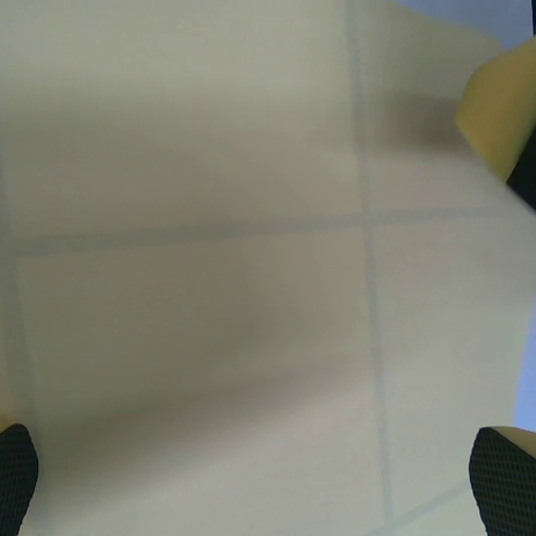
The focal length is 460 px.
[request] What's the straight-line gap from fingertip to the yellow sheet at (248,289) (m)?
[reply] The gap is 0.042 m.
